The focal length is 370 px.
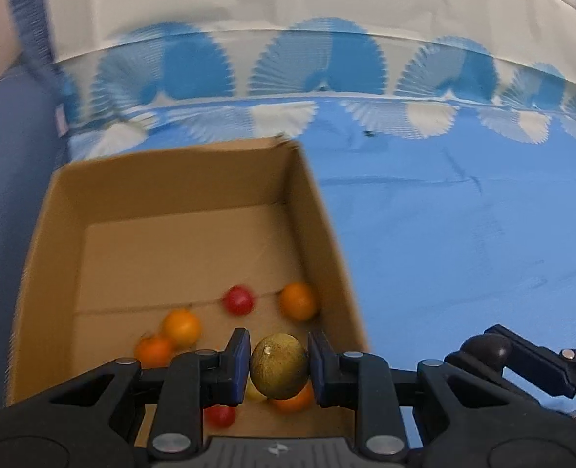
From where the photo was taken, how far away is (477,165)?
581mm

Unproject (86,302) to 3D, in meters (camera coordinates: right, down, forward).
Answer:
(-0.227, 0.075, 0.360)

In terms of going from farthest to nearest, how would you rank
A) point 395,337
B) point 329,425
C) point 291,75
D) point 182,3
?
point 291,75 → point 182,3 → point 395,337 → point 329,425

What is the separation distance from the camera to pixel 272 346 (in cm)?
13.0

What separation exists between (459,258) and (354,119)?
31.2 cm

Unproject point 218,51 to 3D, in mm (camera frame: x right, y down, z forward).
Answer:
(-120, -319, 568)

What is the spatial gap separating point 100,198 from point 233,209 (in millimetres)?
171

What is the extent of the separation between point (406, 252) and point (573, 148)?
2.020 feet

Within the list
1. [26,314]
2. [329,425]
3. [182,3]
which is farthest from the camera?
[182,3]

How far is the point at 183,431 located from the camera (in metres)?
0.06

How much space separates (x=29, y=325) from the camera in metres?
0.25

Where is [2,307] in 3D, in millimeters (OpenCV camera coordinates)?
(-316, 78, 304)

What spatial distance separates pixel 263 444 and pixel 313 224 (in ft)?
1.01

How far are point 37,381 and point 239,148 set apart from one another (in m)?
0.31

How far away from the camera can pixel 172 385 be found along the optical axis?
3.18 inches

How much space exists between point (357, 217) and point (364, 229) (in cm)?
2.1

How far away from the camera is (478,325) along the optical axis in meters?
0.40

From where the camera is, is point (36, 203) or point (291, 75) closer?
point (36, 203)

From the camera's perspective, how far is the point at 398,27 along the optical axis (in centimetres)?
59.8

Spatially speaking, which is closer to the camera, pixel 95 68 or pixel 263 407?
pixel 263 407

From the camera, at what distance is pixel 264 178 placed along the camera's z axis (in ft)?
1.42

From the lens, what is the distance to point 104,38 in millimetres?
490

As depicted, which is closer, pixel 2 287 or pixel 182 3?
pixel 2 287
